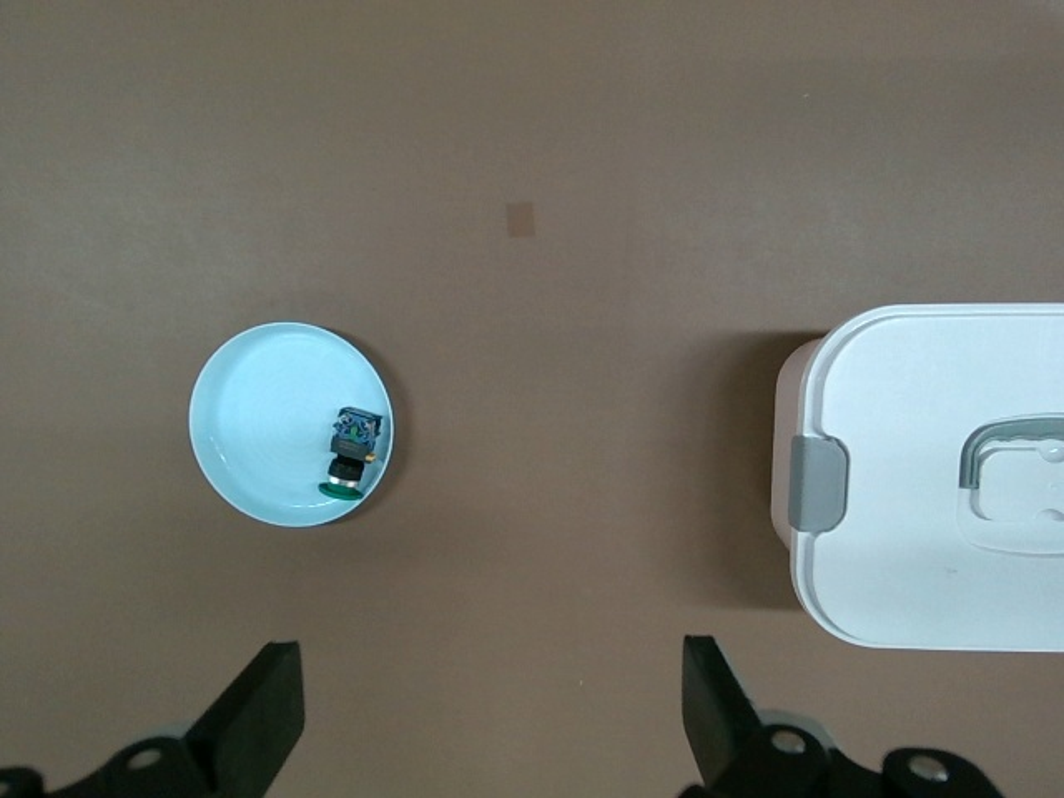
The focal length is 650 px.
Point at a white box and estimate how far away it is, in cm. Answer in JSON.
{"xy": [931, 499], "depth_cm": 42.7}
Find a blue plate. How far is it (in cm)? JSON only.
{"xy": [266, 416], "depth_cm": 58.8}
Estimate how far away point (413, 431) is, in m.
0.587
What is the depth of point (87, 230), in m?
0.575
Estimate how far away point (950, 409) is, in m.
0.419
